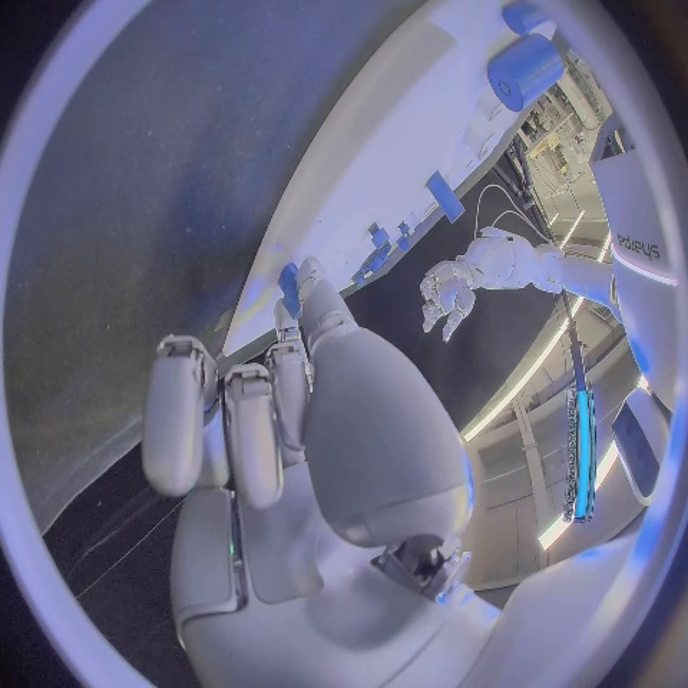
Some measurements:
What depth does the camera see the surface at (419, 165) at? 9.9 centimeters
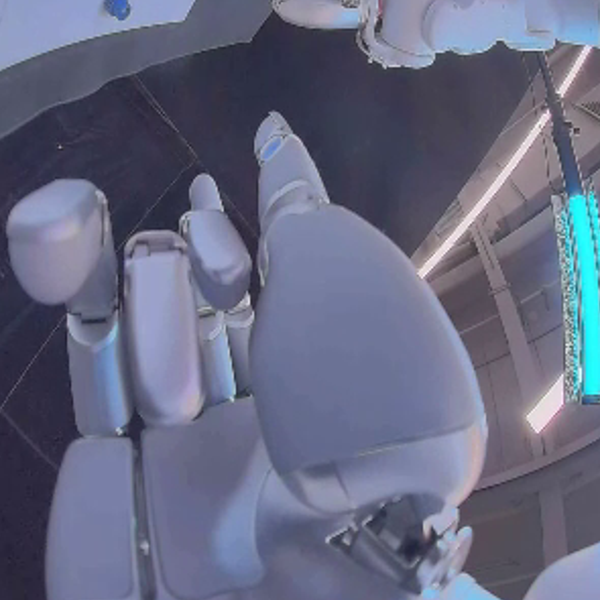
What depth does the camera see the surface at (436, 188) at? 123.7 centimeters
